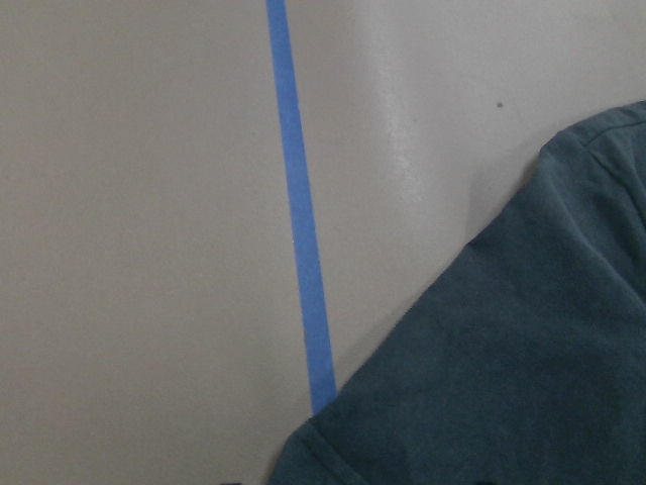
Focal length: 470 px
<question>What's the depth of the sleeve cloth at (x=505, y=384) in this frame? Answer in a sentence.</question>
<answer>It's about 7.6 inches away.</answer>
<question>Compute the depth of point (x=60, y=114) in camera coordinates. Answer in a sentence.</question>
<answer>The camera is 7.6 inches from point (x=60, y=114).</answer>
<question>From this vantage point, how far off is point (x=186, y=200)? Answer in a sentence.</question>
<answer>Its depth is about 7.5 inches.</answer>
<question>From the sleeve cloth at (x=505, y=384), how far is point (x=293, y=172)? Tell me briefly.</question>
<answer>About 5.0 inches, straight-line.</answer>
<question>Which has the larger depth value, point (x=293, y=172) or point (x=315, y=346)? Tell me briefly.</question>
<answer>Point (x=293, y=172), by depth.</answer>
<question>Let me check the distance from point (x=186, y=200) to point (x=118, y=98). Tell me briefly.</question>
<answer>Estimated: 2.2 inches.</answer>
